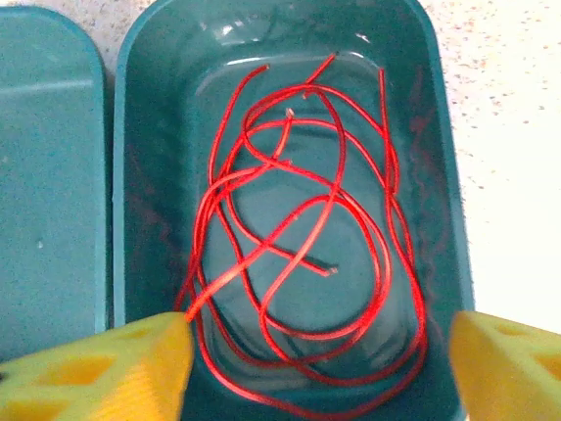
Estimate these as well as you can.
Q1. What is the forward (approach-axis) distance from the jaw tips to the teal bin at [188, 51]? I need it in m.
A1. 0.18

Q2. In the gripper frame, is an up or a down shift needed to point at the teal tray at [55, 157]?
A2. down

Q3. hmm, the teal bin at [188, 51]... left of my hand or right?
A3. left

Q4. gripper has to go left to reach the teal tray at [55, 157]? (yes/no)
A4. yes

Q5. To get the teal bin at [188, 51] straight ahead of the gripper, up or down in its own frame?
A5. up

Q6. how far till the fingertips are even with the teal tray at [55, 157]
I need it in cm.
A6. 17

